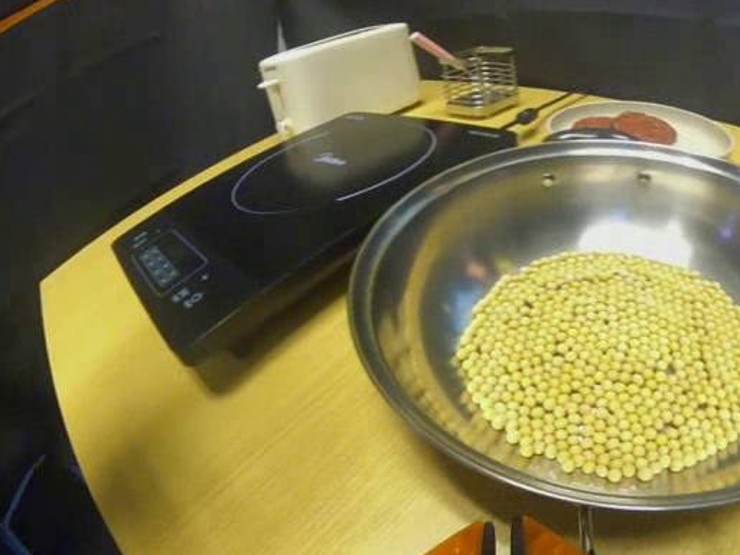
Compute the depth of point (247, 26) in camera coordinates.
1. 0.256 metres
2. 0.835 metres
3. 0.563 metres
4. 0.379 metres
2. 0.835 metres
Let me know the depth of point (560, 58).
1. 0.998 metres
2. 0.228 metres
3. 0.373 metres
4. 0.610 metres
4. 0.610 metres
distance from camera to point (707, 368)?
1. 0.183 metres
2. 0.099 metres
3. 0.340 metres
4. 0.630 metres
1. 0.183 metres
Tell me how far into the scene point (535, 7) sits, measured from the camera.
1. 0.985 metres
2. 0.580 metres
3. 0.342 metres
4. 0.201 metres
2. 0.580 metres
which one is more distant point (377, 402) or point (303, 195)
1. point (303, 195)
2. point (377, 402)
1. point (303, 195)
